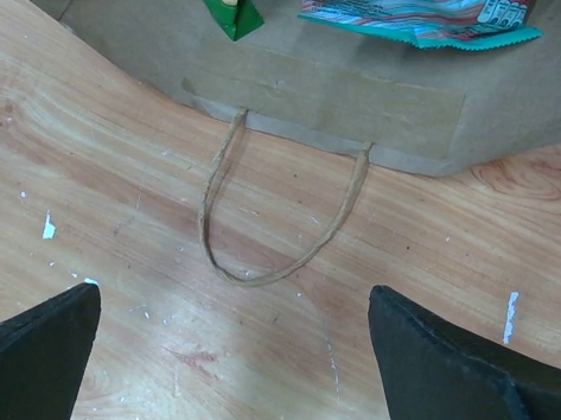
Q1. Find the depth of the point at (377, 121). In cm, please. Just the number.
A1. 25.7

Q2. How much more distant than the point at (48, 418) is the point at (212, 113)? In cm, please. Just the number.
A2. 16.1

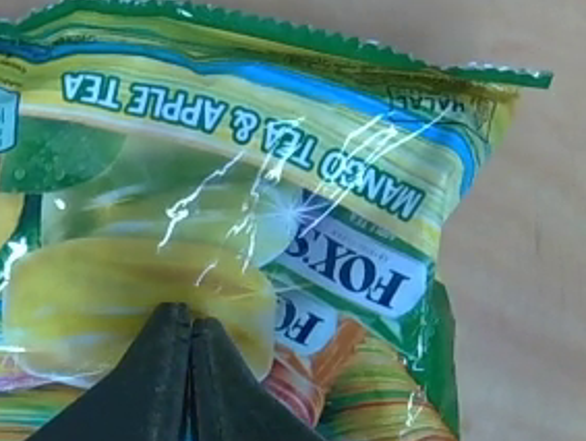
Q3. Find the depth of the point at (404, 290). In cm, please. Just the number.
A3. 14.1

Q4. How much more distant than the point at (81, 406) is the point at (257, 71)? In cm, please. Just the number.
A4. 4.2

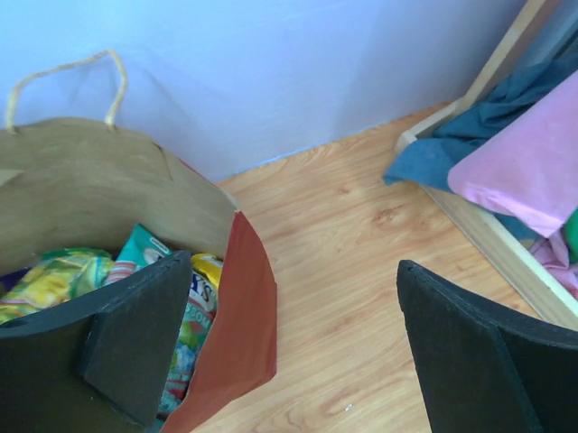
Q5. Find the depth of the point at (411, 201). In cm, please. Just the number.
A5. 52.4

